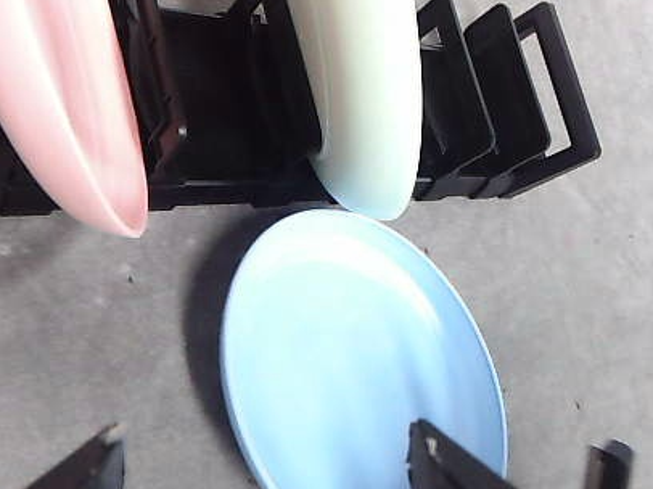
Is the pale green plate at 353,37 right of the gripper or left of it?
=> Right.
Is the pink plate at 32,45 right of the gripper or left of it?
=> Left.
how far till the fingertips are even with the pale green plate at 353,37
=> About 199 mm.
What vertical correction in the tool frame aligns the tool tip with the pink plate at 32,45?
=> Up 58 mm.
the depth at the pink plate at 32,45?
=> About 212 mm.
In the tool frame, what's the up/down move from the current aim to the pale green plate at 353,37?
=> Up 56 mm.
